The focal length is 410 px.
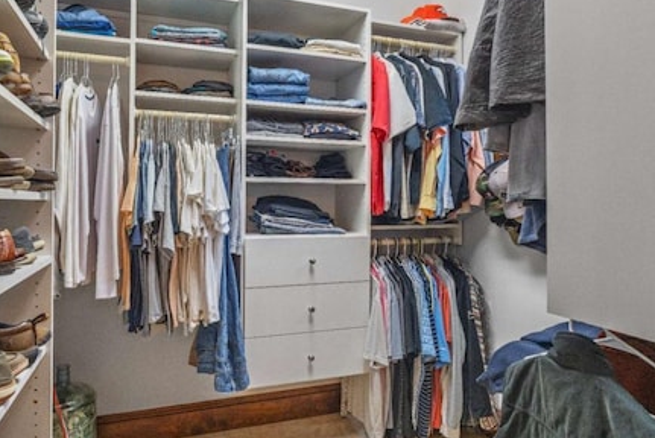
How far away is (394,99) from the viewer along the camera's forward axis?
2.06m

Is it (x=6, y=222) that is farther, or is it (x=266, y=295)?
(x=266, y=295)

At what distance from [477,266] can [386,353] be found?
0.73 metres

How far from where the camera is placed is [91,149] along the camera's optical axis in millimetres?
1702

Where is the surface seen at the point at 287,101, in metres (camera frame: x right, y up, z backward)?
(-0.20, 0.58, -1.99)

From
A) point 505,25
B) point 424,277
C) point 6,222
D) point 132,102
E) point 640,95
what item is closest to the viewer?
point 640,95

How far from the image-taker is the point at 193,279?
176 centimetres

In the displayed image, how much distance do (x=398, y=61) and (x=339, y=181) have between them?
0.71 m

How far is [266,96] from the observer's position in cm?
195

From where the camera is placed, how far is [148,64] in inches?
80.2

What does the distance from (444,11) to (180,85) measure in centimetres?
159

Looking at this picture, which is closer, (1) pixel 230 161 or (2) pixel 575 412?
(2) pixel 575 412

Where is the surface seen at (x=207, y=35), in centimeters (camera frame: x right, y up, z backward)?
(-58, 88, -190)

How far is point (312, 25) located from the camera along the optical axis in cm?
222

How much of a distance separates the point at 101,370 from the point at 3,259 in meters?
1.30

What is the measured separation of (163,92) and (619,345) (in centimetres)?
187

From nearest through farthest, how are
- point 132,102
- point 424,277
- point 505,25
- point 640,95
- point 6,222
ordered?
1. point 640,95
2. point 505,25
3. point 6,222
4. point 132,102
5. point 424,277

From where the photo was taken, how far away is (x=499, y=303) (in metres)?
2.20

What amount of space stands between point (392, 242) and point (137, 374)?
1.50m

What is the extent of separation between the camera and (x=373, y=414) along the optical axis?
6.82 feet

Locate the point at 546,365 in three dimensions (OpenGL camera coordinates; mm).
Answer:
(409, -274, -815)

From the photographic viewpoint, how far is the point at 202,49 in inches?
73.1
